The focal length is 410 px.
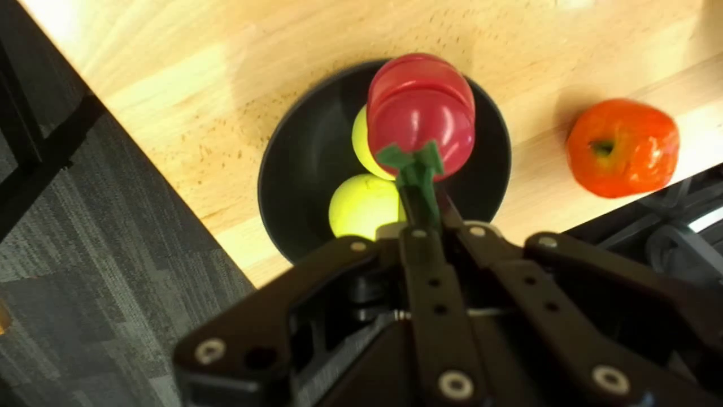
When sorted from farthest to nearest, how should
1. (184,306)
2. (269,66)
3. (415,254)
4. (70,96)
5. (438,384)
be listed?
(184,306) > (70,96) > (269,66) > (415,254) > (438,384)

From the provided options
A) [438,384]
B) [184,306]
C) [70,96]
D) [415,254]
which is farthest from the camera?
[184,306]

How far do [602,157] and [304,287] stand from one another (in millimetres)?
266

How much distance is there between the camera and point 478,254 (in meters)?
0.114

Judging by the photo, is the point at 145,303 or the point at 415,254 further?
the point at 145,303

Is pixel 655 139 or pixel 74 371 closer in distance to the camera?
pixel 655 139

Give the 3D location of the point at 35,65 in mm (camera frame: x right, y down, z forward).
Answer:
(-737, -317, 935)

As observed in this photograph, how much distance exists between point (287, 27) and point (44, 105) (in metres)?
1.012

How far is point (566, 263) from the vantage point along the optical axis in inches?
4.39

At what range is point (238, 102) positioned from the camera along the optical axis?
275mm

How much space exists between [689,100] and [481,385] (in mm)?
369

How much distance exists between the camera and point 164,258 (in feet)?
3.978

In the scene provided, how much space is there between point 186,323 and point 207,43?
128.0 cm

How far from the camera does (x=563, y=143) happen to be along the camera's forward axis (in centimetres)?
32.6

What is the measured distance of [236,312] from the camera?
0.092m

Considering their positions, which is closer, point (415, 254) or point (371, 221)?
point (415, 254)

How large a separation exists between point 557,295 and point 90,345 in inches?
63.37

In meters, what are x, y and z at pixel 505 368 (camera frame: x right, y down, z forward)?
(0.027, 0.031, 0.079)

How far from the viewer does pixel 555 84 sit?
0.989 ft

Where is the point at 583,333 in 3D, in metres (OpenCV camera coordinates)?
(0.042, 0.024, 0.079)

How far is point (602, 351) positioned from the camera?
74mm

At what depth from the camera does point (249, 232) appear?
32.4 centimetres

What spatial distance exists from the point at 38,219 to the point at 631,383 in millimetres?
1386
